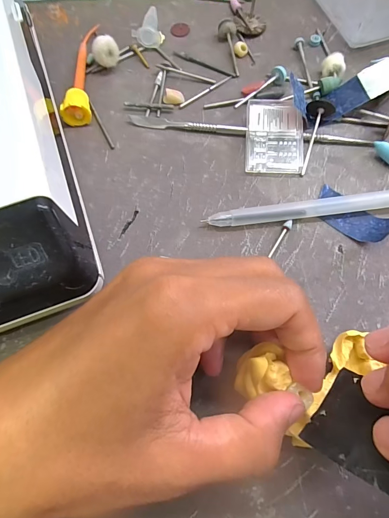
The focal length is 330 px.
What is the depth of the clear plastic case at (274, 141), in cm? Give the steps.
Endpoints: (273, 100), (273, 174)
Physical span ≈ 4.5 cm
Span in pixels = 174 - 100 = 74 px
Distance from the camera = focal length × physical span / span in pixels = 330 × 4.5 / 74 = 20.1 cm
